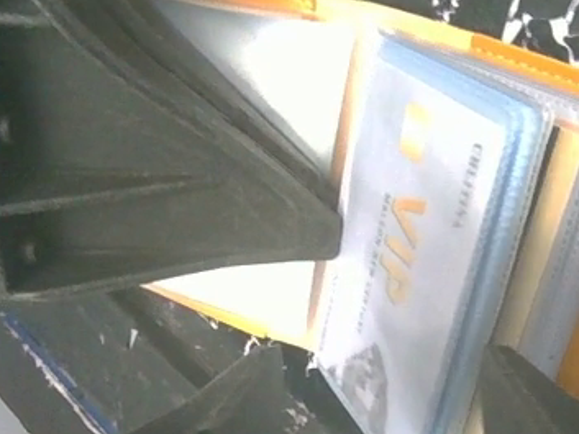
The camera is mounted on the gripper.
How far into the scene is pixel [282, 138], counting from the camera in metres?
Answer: 0.186 metres from the camera.
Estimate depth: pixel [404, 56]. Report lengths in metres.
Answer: It's 0.156 metres away.
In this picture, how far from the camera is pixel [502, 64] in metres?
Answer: The camera is 0.152 metres from pixel [502, 64].
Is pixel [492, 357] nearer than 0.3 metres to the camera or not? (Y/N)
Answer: Y
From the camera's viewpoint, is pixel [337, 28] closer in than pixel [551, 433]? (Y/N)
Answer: N
